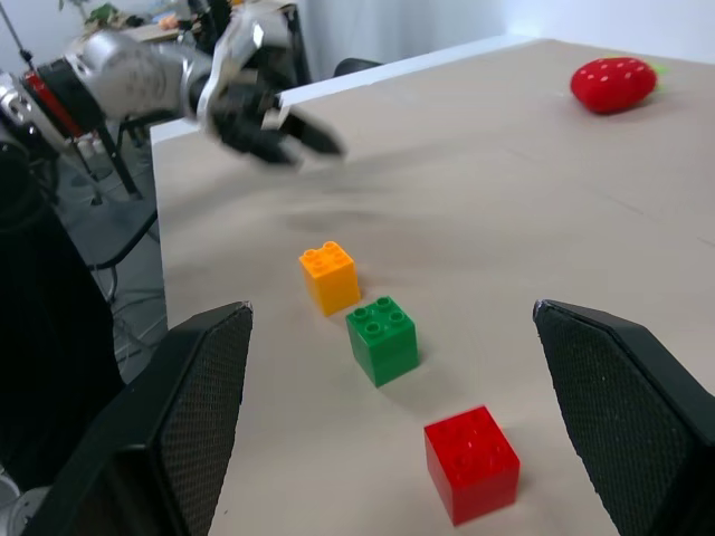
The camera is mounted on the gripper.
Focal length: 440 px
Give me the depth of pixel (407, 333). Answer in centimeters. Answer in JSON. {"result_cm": 24.4}
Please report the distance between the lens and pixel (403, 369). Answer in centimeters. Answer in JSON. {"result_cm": 25.9}
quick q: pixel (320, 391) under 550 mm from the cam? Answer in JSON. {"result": true}
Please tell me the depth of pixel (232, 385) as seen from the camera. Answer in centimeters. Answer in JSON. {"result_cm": 8.8}
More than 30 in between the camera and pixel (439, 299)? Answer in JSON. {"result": false}
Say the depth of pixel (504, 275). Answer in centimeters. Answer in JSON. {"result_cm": 31.7}
